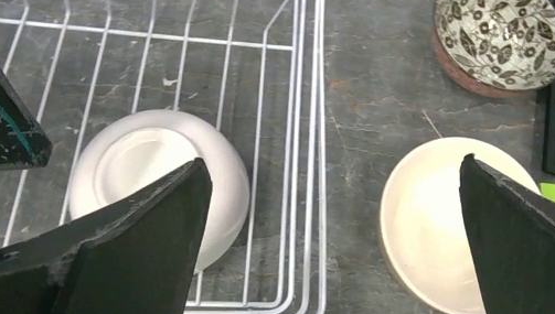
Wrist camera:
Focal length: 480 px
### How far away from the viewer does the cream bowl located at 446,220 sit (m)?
Estimated at 0.352 m.

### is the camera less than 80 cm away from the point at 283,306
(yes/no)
Yes.

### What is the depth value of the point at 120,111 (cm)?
Approximately 37.8 cm.

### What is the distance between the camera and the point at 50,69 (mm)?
Close to 385 mm.

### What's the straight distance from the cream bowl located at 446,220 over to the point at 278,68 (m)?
I'd say 0.181 m.

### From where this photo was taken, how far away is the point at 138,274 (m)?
I'd say 0.102 m.

